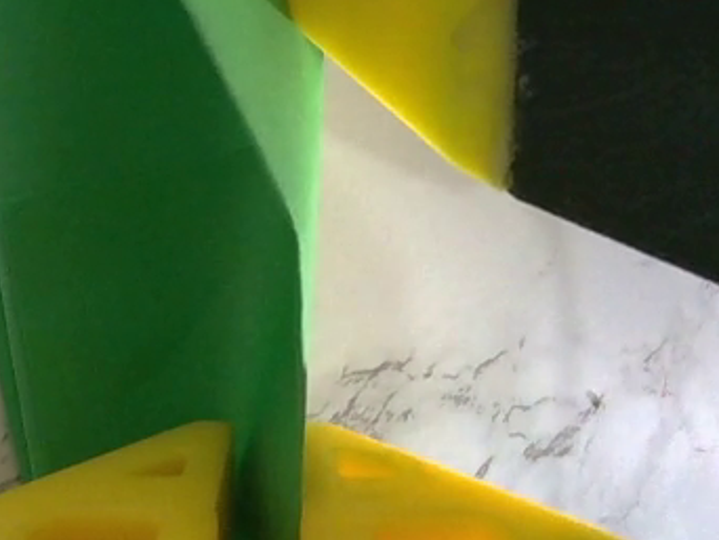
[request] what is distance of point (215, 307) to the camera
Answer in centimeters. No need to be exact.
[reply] About 9 cm.
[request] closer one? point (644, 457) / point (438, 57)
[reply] It looks like point (438, 57) is nearer.
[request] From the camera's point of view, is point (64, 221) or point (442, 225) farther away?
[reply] Point (442, 225) is further away.
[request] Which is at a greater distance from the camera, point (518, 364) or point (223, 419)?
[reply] It would be point (518, 364).
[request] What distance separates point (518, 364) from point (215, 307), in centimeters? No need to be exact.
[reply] My estimate is 7 cm.
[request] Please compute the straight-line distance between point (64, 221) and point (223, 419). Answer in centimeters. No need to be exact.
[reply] About 3 cm.
